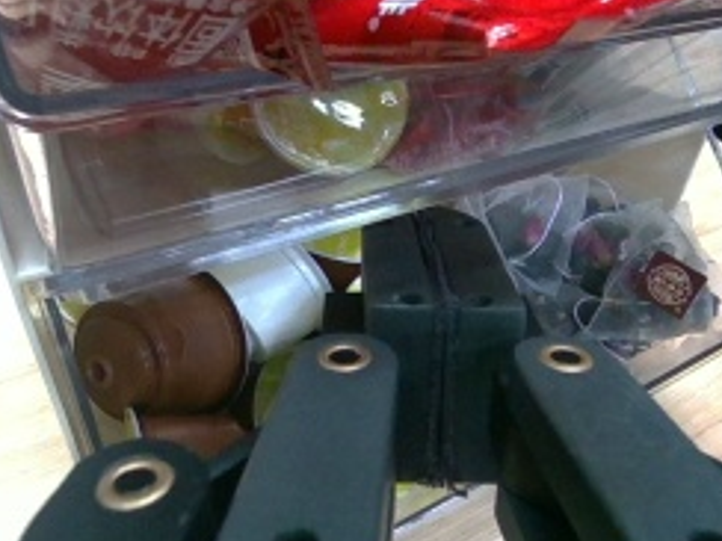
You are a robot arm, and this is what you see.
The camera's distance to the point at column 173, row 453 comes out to sixty-three millimetres.
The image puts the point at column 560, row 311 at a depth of two hundred sixty-two millimetres.
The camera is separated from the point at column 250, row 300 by one hundred ninety-nine millimetres.
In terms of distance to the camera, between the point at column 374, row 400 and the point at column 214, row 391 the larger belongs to the point at column 214, row 391.
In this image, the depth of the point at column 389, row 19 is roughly sixty-two millimetres.
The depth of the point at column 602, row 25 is sixty-one millimetres.
